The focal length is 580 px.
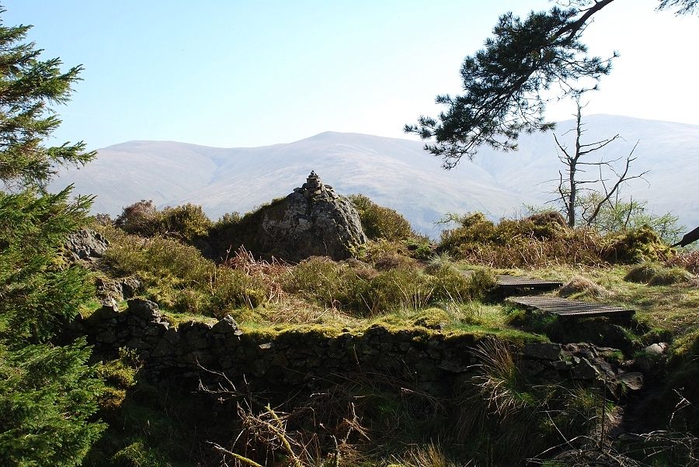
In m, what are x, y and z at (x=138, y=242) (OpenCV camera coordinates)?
(-4.15, 0.18, 11.43)

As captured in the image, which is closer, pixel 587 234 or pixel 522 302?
pixel 522 302

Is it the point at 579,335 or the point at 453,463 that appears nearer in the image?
the point at 453,463

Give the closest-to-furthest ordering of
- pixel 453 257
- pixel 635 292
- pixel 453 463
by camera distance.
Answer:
pixel 453 463 < pixel 635 292 < pixel 453 257

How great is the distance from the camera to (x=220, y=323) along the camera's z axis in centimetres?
748

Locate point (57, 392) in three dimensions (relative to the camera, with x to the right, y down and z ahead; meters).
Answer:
(-2.74, 1.49, 5.45)

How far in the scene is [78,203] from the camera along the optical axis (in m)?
6.79

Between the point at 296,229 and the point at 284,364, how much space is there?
659 cm

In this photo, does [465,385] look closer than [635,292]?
Yes

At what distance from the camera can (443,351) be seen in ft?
23.4

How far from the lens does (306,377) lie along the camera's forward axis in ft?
24.1

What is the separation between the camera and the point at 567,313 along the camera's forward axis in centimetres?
743

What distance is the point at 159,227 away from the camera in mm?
14297

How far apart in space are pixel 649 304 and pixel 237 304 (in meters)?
6.04

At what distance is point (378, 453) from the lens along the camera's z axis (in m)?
6.26

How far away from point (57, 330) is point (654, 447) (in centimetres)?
666

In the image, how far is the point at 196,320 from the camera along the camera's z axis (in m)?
7.57

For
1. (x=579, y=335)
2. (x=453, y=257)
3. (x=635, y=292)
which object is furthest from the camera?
(x=453, y=257)

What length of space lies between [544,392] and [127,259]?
6.82 meters

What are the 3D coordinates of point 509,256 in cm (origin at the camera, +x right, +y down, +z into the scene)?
(354, 51, 1288)

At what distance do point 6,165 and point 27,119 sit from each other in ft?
2.74

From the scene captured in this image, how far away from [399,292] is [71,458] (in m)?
5.36

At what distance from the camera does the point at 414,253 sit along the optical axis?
14.2 meters
